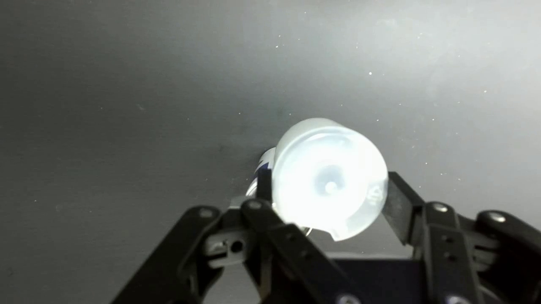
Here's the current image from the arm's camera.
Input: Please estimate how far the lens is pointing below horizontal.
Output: 80°.
